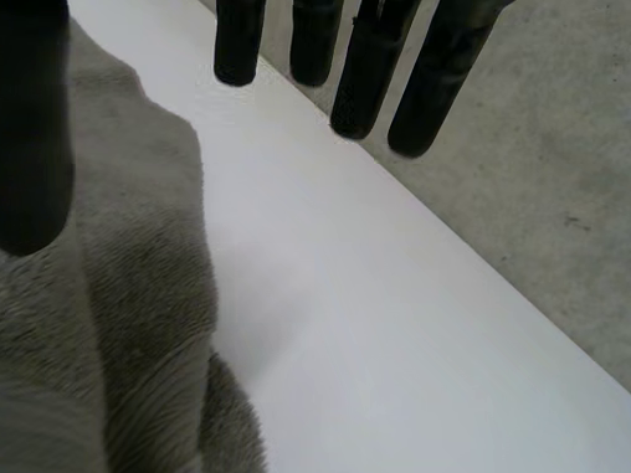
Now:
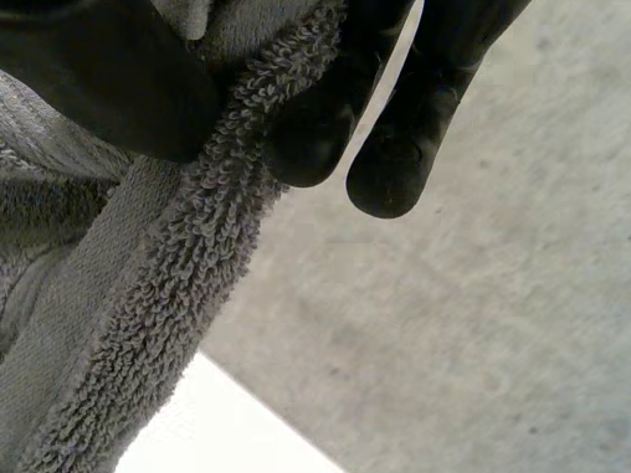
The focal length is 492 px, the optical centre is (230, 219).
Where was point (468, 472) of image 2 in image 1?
out of view
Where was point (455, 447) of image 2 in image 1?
out of view
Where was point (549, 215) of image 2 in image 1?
out of view
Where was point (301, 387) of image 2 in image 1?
[523, 235]
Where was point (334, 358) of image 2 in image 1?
[576, 205]
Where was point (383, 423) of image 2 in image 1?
[625, 284]
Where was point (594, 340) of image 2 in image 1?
out of view
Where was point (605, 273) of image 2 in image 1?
out of view
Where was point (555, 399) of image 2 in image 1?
out of view
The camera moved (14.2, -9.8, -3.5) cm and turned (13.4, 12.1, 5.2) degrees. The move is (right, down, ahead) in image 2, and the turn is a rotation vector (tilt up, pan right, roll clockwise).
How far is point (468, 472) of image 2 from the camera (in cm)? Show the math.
In image 1: out of view, so can't triangulate
Depth ≈ 63.1 cm
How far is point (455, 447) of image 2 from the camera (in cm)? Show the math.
In image 1: out of view, so can't triangulate
Depth ≈ 63.5 cm
